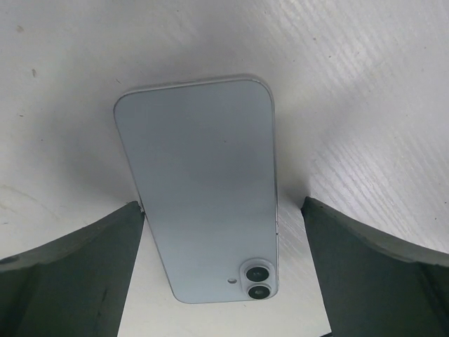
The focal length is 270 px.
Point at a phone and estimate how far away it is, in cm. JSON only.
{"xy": [198, 138], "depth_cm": 12.9}
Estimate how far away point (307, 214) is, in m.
0.141
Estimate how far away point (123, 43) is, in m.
0.109
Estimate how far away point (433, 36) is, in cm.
10.4
